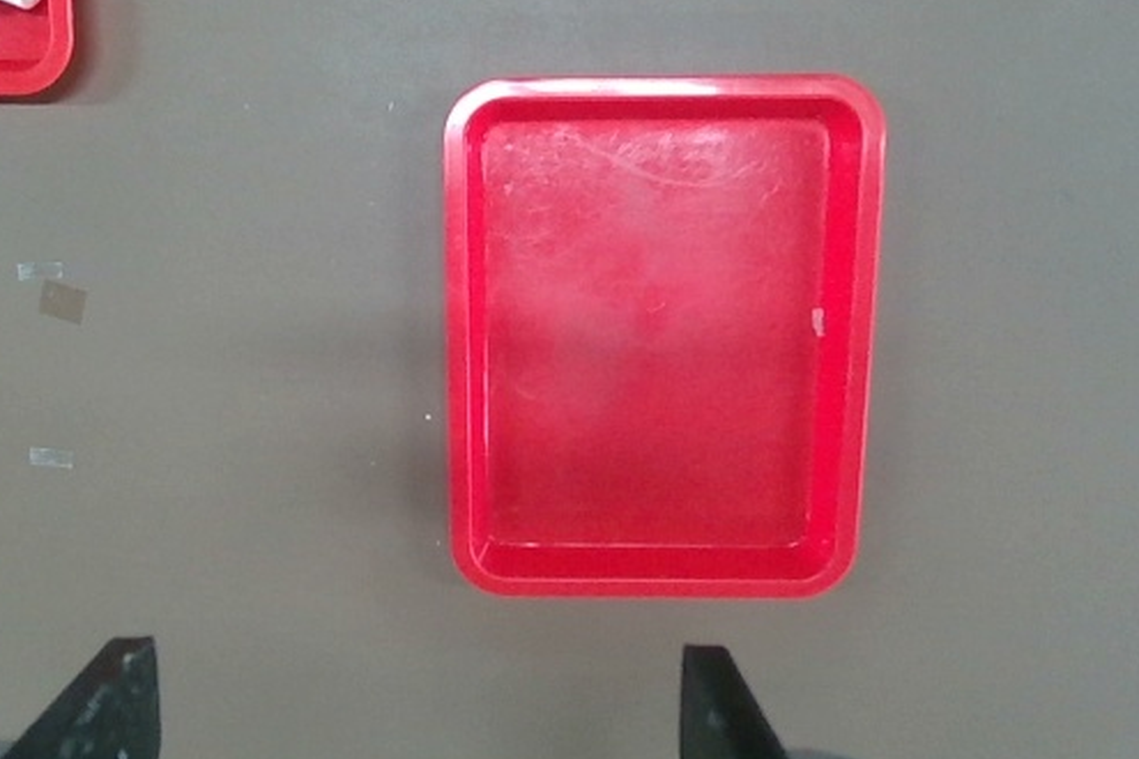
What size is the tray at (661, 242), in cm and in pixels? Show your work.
True size ≈ 32.7 cm
Edge pixels: (663, 79), (663, 594)
Apparent size = 594 - 79 = 515 px
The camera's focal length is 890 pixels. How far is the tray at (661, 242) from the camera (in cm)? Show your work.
Distance from the camera = focal length × true size / apparent size = 890 × 32.7 / 515 = 56.5 cm
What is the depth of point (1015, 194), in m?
0.554
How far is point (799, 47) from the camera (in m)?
0.545
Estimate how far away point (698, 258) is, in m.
0.571
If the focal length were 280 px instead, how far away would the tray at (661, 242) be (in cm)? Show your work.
Distance from the camera = focal length × true size / apparent size = 280 × 32.7 / 515 = 17.8 cm
